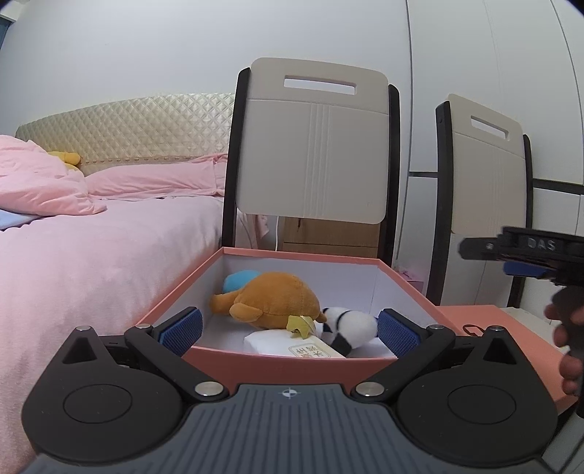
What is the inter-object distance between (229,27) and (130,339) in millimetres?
1668

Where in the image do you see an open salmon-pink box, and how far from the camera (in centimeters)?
[277,365], 18.5 centimeters

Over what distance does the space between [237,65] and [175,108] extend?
397mm

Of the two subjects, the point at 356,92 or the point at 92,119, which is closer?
the point at 356,92

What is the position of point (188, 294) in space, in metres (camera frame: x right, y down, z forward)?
(-0.125, 0.063, 0.318)

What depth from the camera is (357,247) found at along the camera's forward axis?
101.9cm

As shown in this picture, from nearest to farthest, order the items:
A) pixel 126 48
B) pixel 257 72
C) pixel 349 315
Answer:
pixel 349 315 < pixel 257 72 < pixel 126 48

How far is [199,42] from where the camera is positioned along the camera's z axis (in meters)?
1.15

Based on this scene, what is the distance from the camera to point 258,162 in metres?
0.50

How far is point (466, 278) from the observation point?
0.86 meters

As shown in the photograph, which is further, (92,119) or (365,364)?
(92,119)

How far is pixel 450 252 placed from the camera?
0.99m

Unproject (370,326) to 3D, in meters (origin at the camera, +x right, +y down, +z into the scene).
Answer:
(0.106, 0.108, 0.336)

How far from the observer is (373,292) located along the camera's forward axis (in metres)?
0.51

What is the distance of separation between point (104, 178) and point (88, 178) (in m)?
0.09

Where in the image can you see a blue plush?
(237,281)

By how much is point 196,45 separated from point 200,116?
0.49 meters

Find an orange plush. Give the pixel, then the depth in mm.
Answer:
(277,297), 324 mm

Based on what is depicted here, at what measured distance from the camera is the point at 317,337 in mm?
326

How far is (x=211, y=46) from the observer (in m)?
1.17
